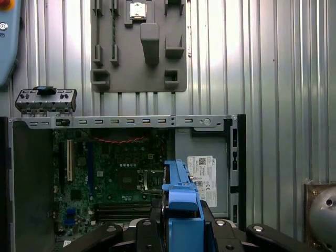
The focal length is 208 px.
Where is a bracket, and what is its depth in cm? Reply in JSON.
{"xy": [46, 100], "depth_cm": 32.6}
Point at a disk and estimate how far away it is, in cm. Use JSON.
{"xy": [181, 200], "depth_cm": 12.5}
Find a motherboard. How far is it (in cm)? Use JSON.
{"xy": [105, 173], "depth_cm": 44.4}
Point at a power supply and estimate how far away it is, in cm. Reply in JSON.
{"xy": [205, 178], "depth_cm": 31.0}
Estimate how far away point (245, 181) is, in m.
0.300
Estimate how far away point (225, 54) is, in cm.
47.4
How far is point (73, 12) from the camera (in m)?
0.460
